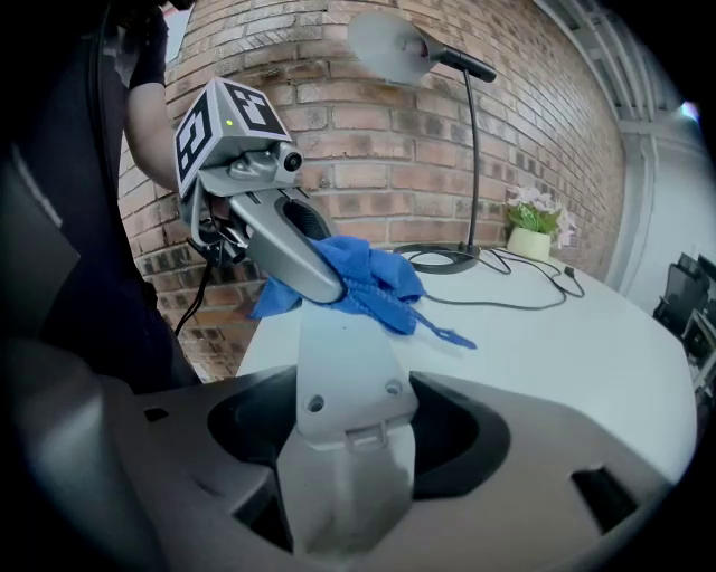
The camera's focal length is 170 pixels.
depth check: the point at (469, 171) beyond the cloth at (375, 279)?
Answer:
yes
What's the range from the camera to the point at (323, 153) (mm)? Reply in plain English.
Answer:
From the lens, the point at (323, 153) is about 277 millimetres away.
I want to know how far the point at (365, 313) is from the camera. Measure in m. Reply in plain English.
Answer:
The distance between the lens and the point at (365, 313) is 0.121 metres.
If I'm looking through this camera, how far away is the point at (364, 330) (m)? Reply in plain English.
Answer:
The point at (364, 330) lies at roughly 0.103 metres from the camera.
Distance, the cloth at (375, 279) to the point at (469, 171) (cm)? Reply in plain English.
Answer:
The vector from the cloth at (375, 279) to the point at (469, 171) has a length of 43.4 centimetres.
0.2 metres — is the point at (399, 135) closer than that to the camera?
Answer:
no
